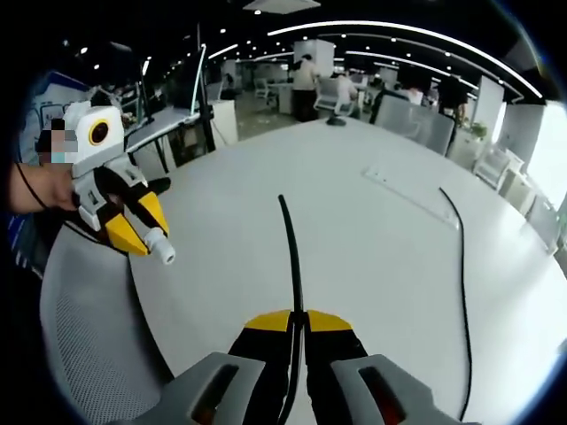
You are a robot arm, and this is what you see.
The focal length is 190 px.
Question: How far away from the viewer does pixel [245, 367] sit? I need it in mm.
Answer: The depth is 48 millimeters.

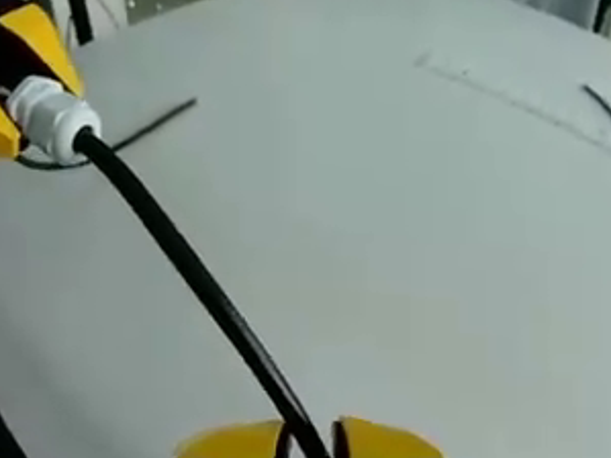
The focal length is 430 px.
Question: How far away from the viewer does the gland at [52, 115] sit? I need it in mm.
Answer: The depth is 103 millimeters.

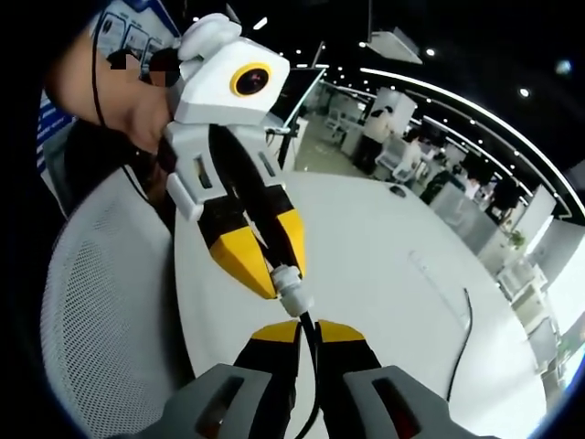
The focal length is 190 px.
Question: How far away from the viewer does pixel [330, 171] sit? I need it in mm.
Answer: The depth is 2888 millimeters.

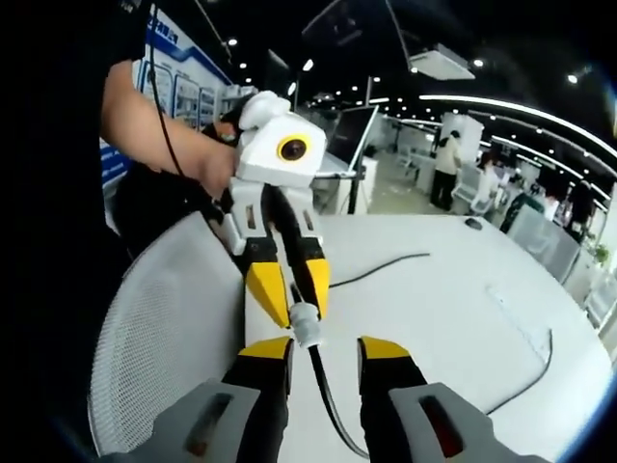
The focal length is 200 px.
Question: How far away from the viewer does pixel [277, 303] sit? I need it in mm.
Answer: The depth is 128 millimeters.

